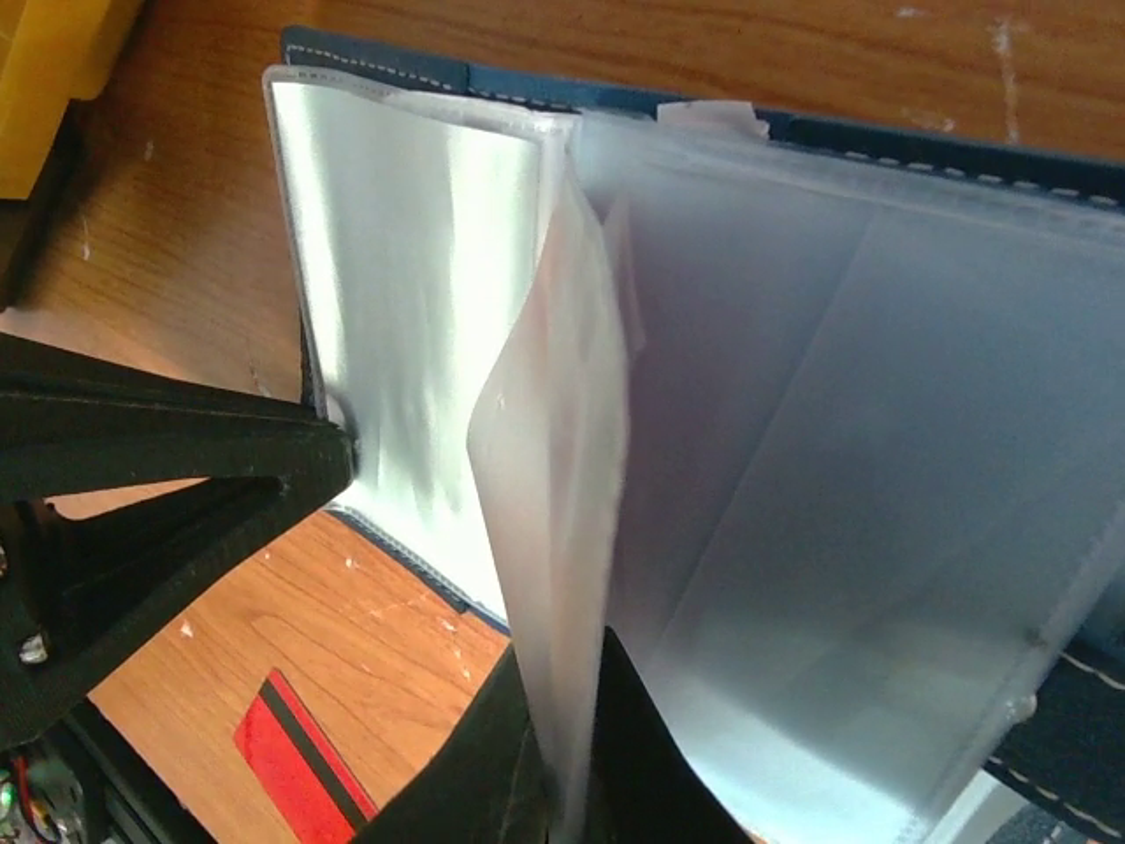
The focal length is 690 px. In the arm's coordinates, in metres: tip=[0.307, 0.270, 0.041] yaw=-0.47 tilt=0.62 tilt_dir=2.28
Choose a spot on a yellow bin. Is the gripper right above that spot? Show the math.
Yellow bin: pixel (60, 44)
Spot straight below the gripper: (657, 578)
Offset right in the picture ≈ -0.118 m
Offset up in the picture ≈ 0.095 m
Picture right, in the arm's axes = (cos(yaw), sin(yaw)) = (cos(-0.47), sin(-0.47)) = (0.892, -0.453)
Picture up, in the arm's axes = (-sin(yaw), cos(yaw)) = (0.453, 0.892)
Move = offset right × picture right + offset up × picture up = -0.118 × (0.892, -0.453) + 0.095 × (0.453, 0.892) = (-0.062, 0.138) m
Target = tip + move = (0.307, 0.270) + (-0.062, 0.138) = (0.245, 0.408) m
Distance to move = √((-0.062)² + 0.138²) = 0.151 m
Lined up (within 0.02 m)? 0.151 ≥ 0.02, so no
